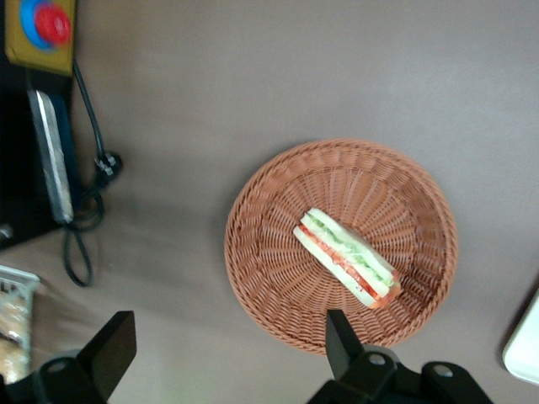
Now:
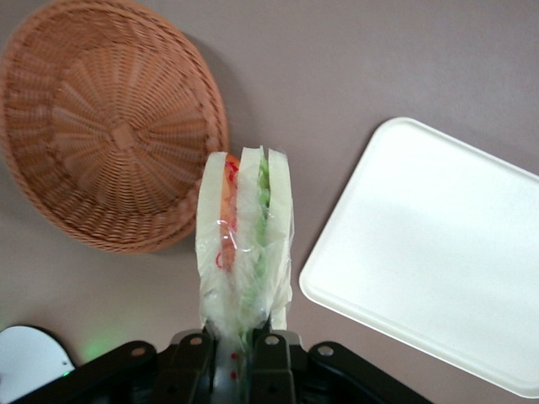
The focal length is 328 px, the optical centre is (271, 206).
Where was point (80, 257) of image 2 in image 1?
[272, 357]
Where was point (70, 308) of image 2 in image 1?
out of view
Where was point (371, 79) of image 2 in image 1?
out of view
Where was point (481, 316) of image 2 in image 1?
out of view
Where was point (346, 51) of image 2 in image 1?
out of view
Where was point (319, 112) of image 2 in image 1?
[520, 208]
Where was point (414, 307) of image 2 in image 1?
out of view
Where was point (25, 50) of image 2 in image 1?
[258, 187]
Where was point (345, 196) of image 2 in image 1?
out of view
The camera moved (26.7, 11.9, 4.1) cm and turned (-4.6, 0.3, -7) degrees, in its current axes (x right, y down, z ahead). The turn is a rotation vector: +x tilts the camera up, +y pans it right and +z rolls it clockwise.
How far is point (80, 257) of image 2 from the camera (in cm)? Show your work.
Match in image 1: (272, 357)
Lens distortion: small
Corrected for the turn = (272, 357) rotated by (4.6, -0.3, 7) degrees = (254, 325)
Parallax in x = 254 - 80 = 174 px
Pixels from centre = 254 - 271 = -17 px
Depth = (focal length · move right - pixels from centre · move ahead) / parallax = (328 · 26.7 - (-17) · 4.1) / 174 = (8757.6 - (-69.7)) / 174 = 8827.3 / 174 = 50.7 cm
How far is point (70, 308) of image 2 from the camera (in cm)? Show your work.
Match in image 1: out of view, so can't triangulate
Estimated depth ≈ 53.6 cm
